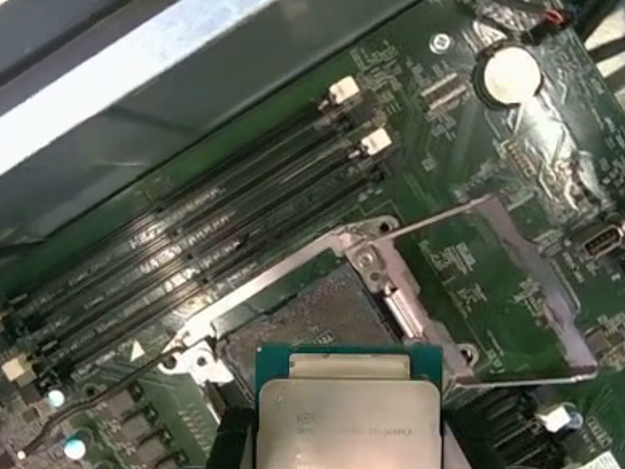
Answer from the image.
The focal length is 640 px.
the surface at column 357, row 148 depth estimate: 22.0 cm.
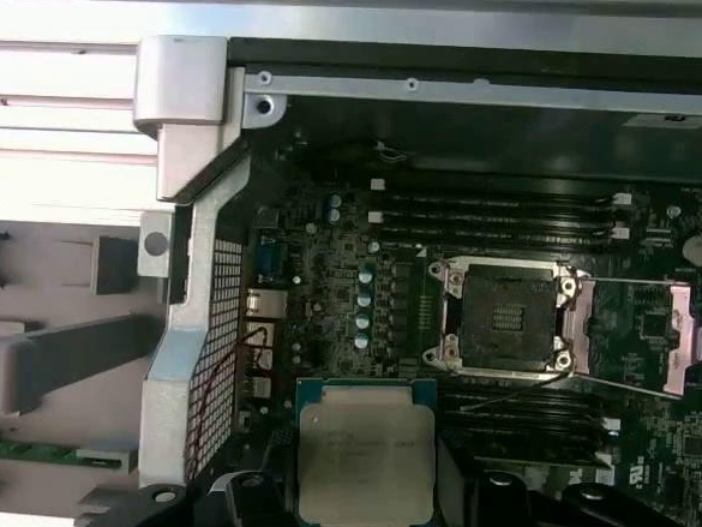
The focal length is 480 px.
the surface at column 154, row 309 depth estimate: 32.5 cm.
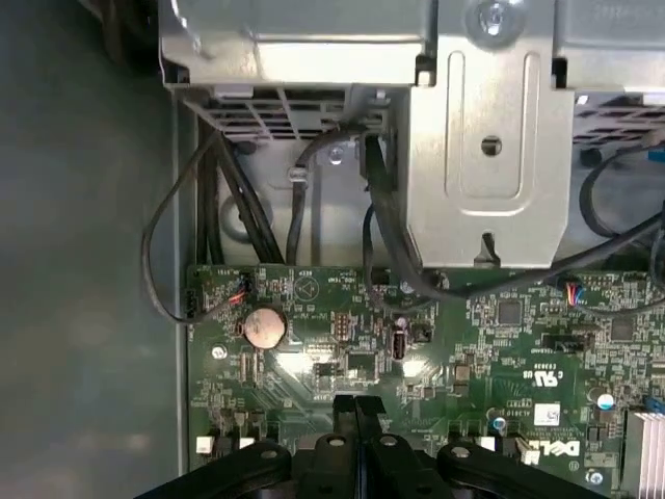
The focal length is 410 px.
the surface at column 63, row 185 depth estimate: 11.7 cm.
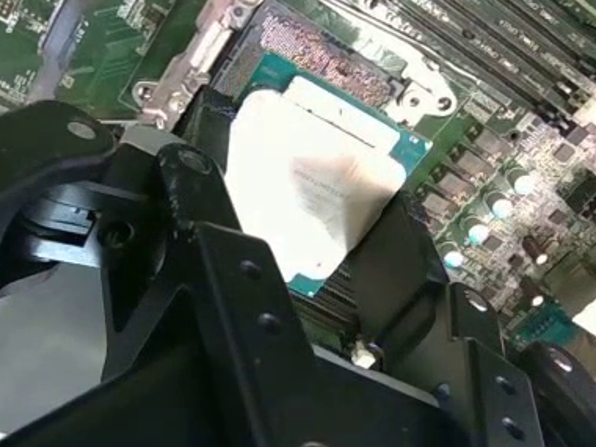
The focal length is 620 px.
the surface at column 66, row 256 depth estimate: 10.4 cm.
